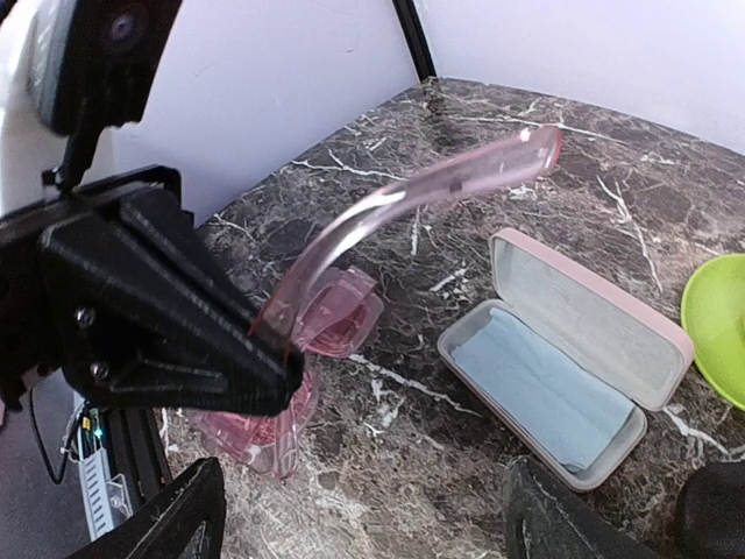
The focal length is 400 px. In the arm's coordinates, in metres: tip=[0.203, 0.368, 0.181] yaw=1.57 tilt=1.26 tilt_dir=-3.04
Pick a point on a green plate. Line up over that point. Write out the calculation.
Green plate: pixel (702, 317)
Where the gripper would land: (450, 548)
Error right in the picture: about 0.223 m
Error up in the picture: about 0.112 m
Picture right, in the arm's axes = (cos(yaw), sin(yaw)) = (cos(1.57), sin(1.57)) = (0.001, 1.000)
Picture up, in the arm's axes = (-sin(yaw), cos(yaw)) = (-1.000, 0.001)
Move = error right * picture right + error up * picture up = 0.223 * (0.001, 1.000) + 0.112 * (-1.000, 0.001) = (-0.112, 0.223) m
Goal = tip + move = (0.203, 0.368) + (-0.112, 0.223) = (0.091, 0.591) m
Length of the move = sqrt((-0.112)^2 + 0.223^2) = 0.250 m
Lined up to begin with (within 0.02 m)? 0.250 >= 0.02, so no
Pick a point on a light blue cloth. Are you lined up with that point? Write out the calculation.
Light blue cloth: pixel (562, 404)
Where the gripper would land: (450, 548)
Error right in the picture: about 0.089 m
Error up in the picture: about 0.082 m
Picture right, in the arm's axes = (cos(yaw), sin(yaw)) = (cos(1.57), sin(1.57)) = (0.001, 1.000)
Picture up, in the arm's axes = (-sin(yaw), cos(yaw)) = (-1.000, 0.001)
Move = error right * picture right + error up * picture up = 0.089 * (0.001, 1.000) + 0.082 * (-1.000, 0.001) = (-0.082, 0.089) m
Goal = tip + move = (0.203, 0.368) + (-0.082, 0.089) = (0.121, 0.457) m
Length of the move = sqrt((-0.082)^2 + 0.089^2) = 0.121 m
Lined up (within 0.02 m)? 0.121 >= 0.02, so no
